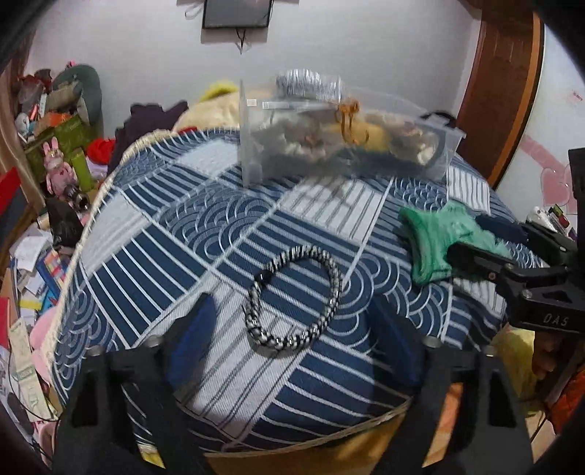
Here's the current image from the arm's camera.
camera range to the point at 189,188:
19 centimetres.
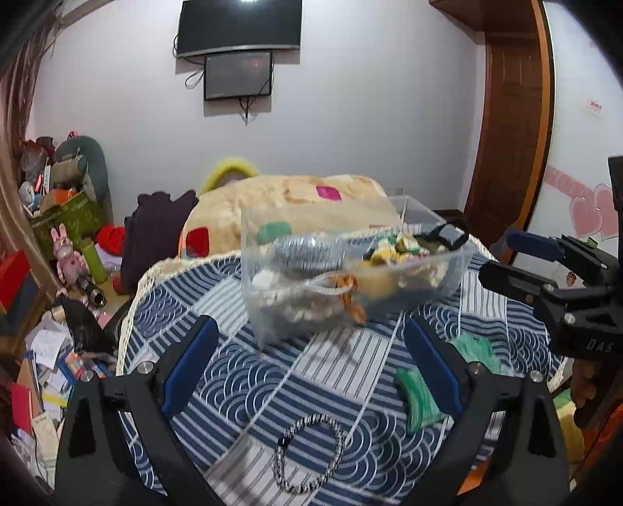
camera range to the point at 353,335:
23 centimetres.
